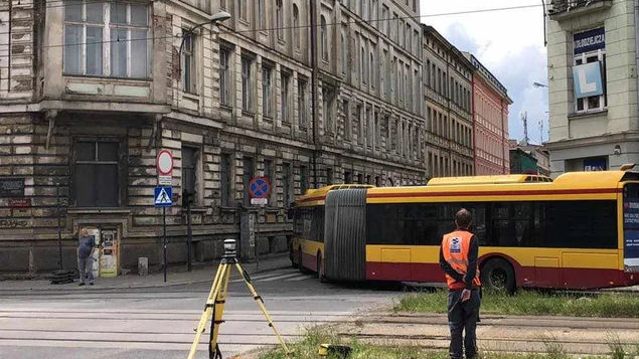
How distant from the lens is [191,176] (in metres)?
32.1

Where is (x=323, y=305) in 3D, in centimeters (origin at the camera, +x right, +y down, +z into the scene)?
(10, 262, 1733)

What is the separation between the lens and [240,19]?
1448 inches

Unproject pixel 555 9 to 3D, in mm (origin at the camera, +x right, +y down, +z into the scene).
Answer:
(7256, -5221, 24776)

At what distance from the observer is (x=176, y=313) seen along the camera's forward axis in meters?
16.2

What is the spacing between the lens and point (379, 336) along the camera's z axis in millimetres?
11571

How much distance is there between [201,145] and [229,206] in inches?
155

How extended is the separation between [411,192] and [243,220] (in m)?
16.1

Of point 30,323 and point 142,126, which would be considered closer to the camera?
point 30,323

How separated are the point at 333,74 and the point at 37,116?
24.0m

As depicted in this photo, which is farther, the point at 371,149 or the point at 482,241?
the point at 371,149

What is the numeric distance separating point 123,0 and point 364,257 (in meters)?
13.1

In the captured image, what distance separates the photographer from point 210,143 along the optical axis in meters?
33.0

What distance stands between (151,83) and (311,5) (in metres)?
19.7

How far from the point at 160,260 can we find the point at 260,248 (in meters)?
10.1

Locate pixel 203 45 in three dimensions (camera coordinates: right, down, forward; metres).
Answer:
(-4.45, -5.21, 32.58)

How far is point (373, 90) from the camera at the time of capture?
57.7 meters

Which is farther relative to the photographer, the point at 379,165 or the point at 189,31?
the point at 379,165

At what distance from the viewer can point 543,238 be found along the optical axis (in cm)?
1828

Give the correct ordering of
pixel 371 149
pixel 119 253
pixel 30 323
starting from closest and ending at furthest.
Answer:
pixel 30 323 < pixel 119 253 < pixel 371 149

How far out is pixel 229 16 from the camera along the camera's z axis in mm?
31798

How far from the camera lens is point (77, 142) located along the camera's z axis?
2821 centimetres

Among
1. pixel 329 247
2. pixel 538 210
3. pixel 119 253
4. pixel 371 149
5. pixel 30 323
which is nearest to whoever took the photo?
pixel 30 323
